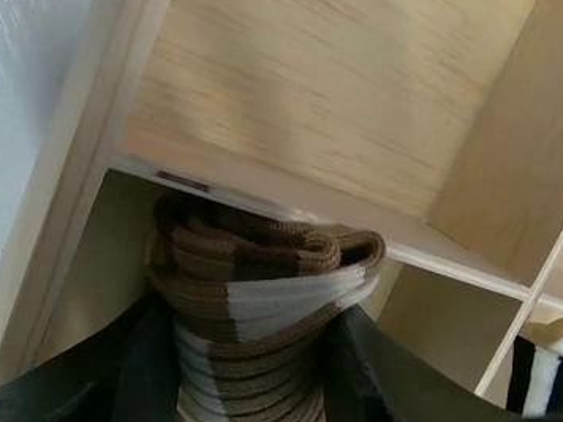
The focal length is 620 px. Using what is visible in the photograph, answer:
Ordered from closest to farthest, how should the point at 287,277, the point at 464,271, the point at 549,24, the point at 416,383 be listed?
1. the point at 416,383
2. the point at 287,277
3. the point at 464,271
4. the point at 549,24

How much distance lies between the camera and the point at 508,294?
0.148 m

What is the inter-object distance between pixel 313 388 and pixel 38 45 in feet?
0.313

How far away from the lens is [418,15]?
164 millimetres

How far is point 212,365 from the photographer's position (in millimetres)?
123

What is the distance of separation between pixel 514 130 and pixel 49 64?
0.119m

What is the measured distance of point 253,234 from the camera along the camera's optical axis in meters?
0.119

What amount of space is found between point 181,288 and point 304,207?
29 mm

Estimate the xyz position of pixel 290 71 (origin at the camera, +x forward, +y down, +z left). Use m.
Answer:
(0.157, -0.035, -0.002)

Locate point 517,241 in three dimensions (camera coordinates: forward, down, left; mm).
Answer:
(156, 8, -60)

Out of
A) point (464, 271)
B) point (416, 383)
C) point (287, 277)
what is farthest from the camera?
point (464, 271)

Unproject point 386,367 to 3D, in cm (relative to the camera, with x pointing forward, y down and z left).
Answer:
(9.2, 2.3, -1.6)

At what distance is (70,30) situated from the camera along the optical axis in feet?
0.449

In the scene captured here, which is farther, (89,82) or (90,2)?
(90,2)

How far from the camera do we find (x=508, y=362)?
0.613 ft

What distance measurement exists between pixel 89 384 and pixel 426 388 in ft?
0.151

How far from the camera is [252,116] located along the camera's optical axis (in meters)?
0.158

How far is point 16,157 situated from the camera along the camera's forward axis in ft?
0.465

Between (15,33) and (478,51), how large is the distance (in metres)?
0.120

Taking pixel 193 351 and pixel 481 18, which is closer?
pixel 193 351

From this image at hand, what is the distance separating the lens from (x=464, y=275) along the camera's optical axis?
0.460 feet

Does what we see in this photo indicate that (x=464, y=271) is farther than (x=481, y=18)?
No
